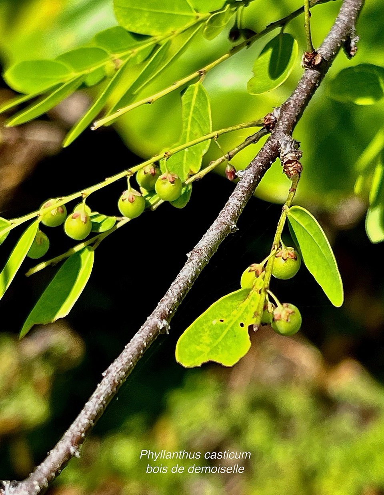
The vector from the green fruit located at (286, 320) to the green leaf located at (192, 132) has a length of 1.7 in.
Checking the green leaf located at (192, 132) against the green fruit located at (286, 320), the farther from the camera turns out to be the green leaf.
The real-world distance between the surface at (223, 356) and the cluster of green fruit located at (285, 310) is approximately 0.5 in.
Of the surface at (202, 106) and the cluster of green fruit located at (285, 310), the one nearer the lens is the cluster of green fruit located at (285, 310).
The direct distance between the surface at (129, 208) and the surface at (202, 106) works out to 1.0 in.
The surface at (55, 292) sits 5.1 in from the camera.
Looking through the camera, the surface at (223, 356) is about 4.7 in away.
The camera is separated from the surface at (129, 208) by 5.1 in.
